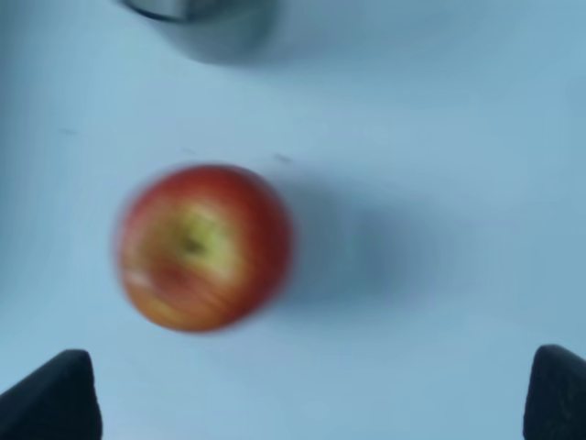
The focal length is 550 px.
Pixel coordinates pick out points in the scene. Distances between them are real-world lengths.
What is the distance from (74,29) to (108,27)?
0.058 feet

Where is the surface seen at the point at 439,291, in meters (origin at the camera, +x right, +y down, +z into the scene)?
(0.078, 0.036, 0.290)

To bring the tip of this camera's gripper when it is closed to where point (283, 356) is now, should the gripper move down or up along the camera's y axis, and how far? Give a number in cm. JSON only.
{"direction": "down", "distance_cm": 4.0}

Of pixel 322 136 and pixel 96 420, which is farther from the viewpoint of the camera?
pixel 322 136

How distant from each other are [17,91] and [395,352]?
0.786ft

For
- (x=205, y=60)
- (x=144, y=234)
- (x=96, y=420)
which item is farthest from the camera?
(x=205, y=60)

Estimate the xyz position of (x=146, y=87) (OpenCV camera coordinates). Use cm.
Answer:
(-7.5, -7.1, 28.7)

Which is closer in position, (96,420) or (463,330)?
(96,420)

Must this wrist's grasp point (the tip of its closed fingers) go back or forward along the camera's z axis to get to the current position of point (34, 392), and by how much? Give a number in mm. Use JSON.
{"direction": "back", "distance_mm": 22}

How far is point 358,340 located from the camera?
293 millimetres

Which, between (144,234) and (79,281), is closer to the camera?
(144,234)

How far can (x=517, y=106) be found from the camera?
0.927ft

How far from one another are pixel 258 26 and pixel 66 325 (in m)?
0.185

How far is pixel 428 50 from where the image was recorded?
28.2 cm

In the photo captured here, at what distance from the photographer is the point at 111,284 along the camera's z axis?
295mm

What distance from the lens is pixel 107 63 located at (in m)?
0.287

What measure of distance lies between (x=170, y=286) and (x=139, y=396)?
0.362 ft

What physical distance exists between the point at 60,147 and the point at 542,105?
9.78 inches

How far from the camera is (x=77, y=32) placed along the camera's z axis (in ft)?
0.939

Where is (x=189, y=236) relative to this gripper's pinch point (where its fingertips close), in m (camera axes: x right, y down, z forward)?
(-0.045, -0.025, 0.098)

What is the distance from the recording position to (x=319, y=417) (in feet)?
0.972

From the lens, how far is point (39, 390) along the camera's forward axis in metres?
0.099

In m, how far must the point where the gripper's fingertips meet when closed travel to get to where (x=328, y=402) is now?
0.188

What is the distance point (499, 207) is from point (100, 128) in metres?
0.211

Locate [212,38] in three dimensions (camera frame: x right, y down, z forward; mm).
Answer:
(-35, -84, 252)

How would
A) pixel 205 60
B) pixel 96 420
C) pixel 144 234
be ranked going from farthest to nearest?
1. pixel 205 60
2. pixel 144 234
3. pixel 96 420

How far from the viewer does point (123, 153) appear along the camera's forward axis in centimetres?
29.0
